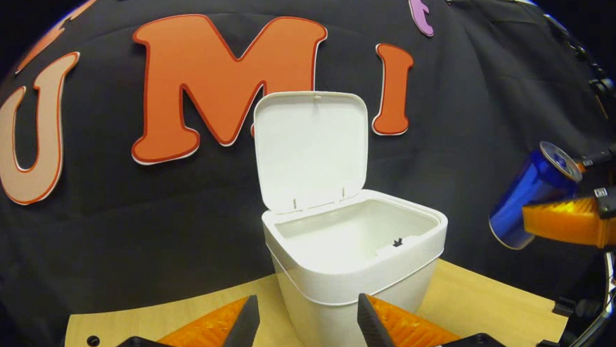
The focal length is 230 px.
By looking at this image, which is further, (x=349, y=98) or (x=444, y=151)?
(x=444, y=151)

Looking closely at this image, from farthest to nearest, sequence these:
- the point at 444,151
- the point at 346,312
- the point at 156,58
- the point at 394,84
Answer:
the point at 444,151 > the point at 394,84 > the point at 156,58 > the point at 346,312

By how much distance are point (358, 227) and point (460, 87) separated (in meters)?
0.689

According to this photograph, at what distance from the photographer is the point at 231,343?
0.239 feet

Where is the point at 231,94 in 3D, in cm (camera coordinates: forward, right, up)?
(35.4, -13.1, 15.8)

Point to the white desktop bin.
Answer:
[350, 262]

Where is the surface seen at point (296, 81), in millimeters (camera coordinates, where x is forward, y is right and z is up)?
(404, -22, 202)

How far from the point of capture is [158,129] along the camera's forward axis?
1.019ft

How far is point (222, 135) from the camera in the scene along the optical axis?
0.369 m

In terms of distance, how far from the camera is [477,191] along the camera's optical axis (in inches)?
26.75

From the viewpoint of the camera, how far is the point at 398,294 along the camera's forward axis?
21.1cm

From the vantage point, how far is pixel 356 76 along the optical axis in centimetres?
47.5

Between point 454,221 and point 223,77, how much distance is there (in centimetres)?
84.5

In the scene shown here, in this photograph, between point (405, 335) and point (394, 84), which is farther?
point (394, 84)

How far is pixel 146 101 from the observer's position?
0.288 m

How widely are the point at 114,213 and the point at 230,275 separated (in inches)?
12.11

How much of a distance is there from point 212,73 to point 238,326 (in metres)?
0.396

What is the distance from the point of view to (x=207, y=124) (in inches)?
13.75
